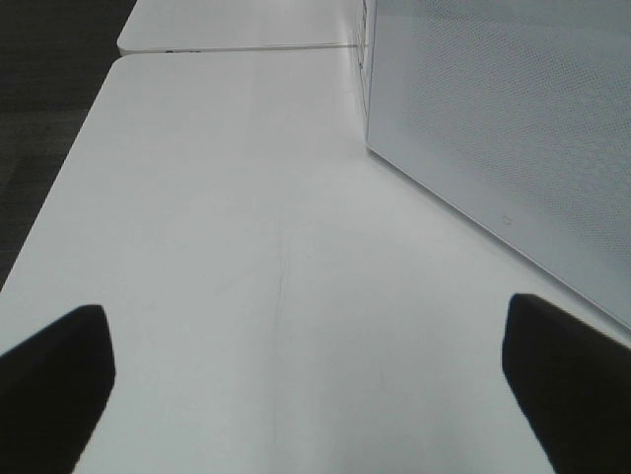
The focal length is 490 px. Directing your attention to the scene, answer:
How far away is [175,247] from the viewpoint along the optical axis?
469 mm

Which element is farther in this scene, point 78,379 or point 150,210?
point 150,210

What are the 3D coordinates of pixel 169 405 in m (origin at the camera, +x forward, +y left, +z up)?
(0.368, 0.108, -0.142)

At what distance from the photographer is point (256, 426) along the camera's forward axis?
0.353 metres

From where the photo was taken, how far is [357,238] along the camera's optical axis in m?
0.463

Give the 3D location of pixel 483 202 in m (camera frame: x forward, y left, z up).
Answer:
(0.437, -0.152, 0.011)

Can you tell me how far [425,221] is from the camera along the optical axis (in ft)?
1.549

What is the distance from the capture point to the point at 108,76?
0.680 metres

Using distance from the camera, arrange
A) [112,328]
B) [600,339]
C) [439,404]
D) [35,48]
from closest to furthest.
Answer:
1. [600,339]
2. [439,404]
3. [112,328]
4. [35,48]

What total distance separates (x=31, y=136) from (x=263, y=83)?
4.838ft

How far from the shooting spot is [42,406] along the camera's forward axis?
9.2 centimetres

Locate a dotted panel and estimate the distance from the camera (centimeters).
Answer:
(494, 118), 38.1 centimeters

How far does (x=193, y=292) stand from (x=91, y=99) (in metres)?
1.725

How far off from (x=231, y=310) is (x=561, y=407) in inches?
13.56

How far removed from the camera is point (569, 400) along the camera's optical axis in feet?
0.317

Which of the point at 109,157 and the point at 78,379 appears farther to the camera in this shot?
the point at 109,157

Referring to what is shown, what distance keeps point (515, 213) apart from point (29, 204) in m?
1.546

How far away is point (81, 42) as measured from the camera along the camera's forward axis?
219.9 cm
